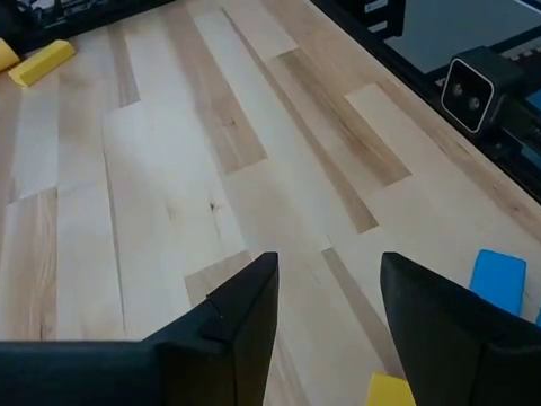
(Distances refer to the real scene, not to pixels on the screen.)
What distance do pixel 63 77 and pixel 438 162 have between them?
438mm

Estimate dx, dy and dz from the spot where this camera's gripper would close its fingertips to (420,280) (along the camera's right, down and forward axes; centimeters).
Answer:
(1.6, -0.2, -2.7)

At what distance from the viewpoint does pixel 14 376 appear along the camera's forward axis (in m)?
0.038

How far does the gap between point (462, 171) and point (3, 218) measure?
14.57 inches

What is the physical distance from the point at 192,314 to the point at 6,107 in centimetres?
48.5

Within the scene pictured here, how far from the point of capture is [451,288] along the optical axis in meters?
0.077

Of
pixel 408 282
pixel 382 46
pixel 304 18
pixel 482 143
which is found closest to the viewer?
pixel 408 282

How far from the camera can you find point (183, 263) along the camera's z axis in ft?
0.839

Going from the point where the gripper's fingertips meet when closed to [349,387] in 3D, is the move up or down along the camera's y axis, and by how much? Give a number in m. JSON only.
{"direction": "down", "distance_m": 0.076}

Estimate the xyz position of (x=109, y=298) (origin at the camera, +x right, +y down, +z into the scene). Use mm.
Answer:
(-107, 64, 251)

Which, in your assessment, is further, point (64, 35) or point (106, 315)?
point (64, 35)

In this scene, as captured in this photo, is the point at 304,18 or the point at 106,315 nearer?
the point at 106,315

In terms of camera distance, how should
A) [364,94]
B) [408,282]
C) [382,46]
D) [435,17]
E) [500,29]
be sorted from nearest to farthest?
[408,282] < [364,94] < [382,46] < [500,29] < [435,17]

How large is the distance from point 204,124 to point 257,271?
0.276 meters

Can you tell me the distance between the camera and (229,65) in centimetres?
39.9

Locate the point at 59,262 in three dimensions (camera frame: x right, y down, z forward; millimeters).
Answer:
(-156, 44, 280)

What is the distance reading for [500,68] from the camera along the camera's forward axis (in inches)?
9.06

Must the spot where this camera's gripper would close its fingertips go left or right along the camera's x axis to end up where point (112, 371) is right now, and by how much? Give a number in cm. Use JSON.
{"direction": "left", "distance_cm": 3.4}

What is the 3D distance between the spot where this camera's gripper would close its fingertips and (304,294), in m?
0.120

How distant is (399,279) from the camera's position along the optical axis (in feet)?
0.284

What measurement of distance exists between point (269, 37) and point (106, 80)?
19.3cm

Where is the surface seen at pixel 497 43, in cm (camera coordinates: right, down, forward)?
(103.6, -72.9, 158.4)

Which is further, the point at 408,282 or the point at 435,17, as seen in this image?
the point at 435,17

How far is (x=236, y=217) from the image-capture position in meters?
0.270

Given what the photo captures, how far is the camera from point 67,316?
0.820ft

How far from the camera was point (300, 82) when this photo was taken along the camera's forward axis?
35.4cm

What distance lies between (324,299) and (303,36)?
308 mm
